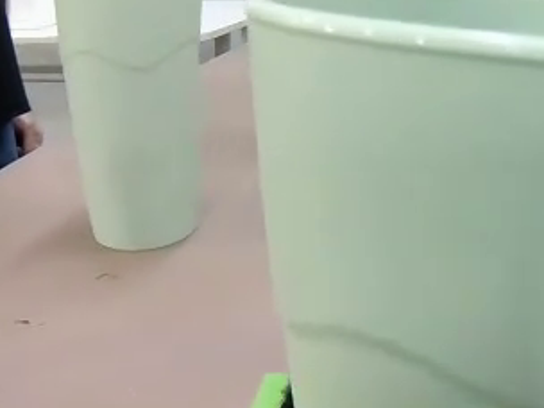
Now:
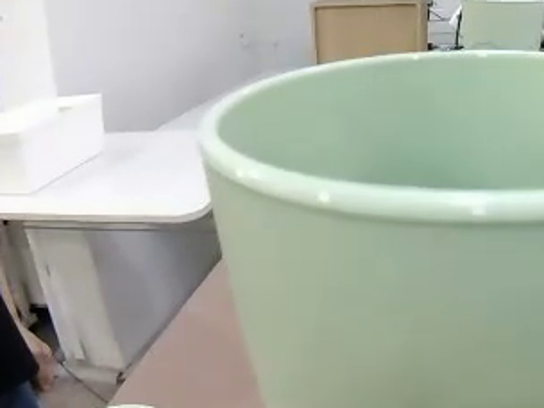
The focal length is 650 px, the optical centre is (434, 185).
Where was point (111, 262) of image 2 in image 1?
hidden
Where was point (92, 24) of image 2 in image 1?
out of view
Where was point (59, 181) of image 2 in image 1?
hidden
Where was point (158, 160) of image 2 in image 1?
hidden
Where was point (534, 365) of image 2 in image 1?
out of view
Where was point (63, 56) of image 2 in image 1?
out of view
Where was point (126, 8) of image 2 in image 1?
out of view
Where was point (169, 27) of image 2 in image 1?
out of view
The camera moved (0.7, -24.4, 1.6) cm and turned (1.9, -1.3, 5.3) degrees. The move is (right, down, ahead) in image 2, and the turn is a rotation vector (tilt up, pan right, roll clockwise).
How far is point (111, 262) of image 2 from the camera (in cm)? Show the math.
Match in image 1: hidden, so can't triangulate
Depth ≈ 205.9 cm
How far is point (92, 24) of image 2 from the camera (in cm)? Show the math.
Match in image 1: out of view, so can't triangulate
Depth ≈ 189.5 cm
